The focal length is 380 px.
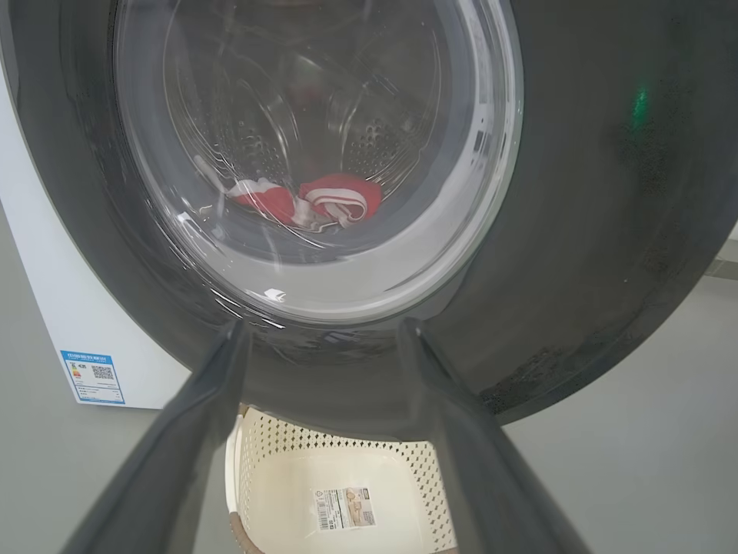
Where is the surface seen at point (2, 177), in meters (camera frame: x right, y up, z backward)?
(-0.361, 0.098, -0.318)

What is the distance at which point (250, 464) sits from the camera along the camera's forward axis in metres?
0.489

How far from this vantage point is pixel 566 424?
73.1 centimetres

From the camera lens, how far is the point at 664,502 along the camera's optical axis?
0.638 metres

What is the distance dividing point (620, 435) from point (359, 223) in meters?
0.661

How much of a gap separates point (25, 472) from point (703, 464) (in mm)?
1095

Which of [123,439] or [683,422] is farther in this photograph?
[683,422]

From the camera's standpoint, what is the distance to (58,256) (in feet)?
1.234

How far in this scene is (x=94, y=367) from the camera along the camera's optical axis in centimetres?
48.3

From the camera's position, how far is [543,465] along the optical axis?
64.2 centimetres

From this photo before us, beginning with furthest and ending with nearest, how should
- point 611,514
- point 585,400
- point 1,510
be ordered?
point 585,400, point 611,514, point 1,510

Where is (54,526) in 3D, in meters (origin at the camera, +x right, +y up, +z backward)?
(-0.381, -0.308, -0.407)

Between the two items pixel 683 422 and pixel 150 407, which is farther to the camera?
pixel 683 422

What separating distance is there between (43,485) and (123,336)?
22.7 centimetres

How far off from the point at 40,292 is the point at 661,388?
1145 millimetres

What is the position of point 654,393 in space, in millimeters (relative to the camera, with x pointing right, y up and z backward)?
(601, -246, -853)

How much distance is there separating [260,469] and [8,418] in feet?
1.275

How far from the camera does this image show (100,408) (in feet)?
1.771

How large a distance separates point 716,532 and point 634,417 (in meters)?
0.211

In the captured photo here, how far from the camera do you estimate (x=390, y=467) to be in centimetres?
56.2

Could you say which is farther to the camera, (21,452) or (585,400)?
(585,400)

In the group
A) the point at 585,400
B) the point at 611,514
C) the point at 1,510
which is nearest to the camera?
the point at 1,510

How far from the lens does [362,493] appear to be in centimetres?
52.2
